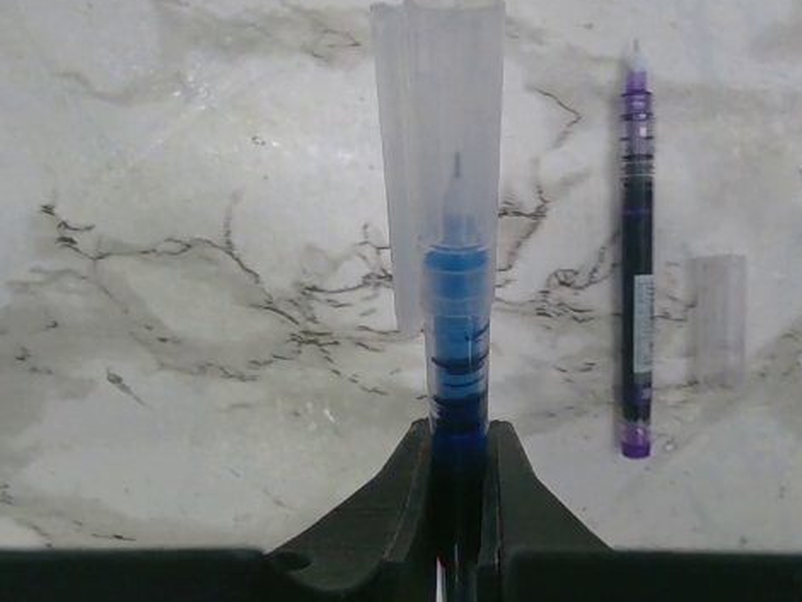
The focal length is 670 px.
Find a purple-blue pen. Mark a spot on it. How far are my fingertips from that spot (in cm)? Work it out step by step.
Where the fingertips would meet: at (466, 436), depth ≈ 14.9 cm
Purple-blue pen: at (637, 120), depth ≈ 18.9 cm
Forward = object depth − fingertip depth = 18.9 − 14.9 = 4.0 cm
Right of the fingertips ≈ 4.6 cm
Down from the fingertips ≈ -8.4 cm
Straight-line distance = √(forward² + right² + down²) = √(4.0² + 4.6² + (-8.4)²) = 10.4 cm
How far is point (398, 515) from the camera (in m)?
0.090
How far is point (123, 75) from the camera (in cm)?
18.9
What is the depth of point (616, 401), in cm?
21.5
